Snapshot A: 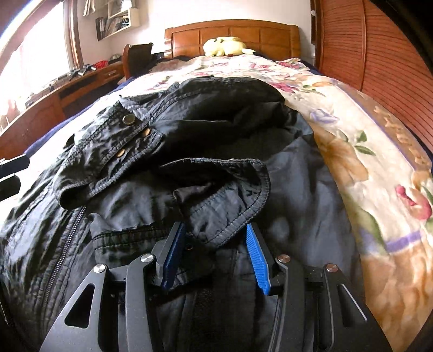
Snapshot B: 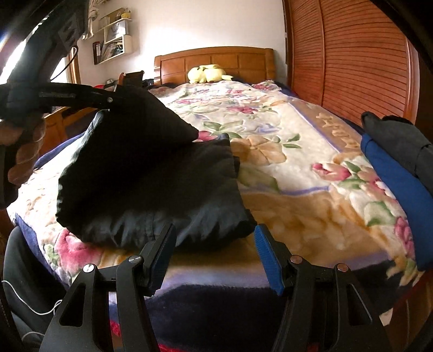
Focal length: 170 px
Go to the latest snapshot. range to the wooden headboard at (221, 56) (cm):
148
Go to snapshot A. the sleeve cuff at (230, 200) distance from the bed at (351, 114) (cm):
39
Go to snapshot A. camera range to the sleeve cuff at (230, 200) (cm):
14
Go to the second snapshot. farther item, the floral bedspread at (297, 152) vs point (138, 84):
point (138, 84)
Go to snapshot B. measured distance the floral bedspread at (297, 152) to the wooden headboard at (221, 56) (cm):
170
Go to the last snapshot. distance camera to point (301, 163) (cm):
32
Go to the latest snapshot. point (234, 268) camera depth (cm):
15
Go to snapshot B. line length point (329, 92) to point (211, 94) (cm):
81
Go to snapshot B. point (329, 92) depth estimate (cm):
75
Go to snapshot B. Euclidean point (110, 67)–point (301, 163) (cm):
245
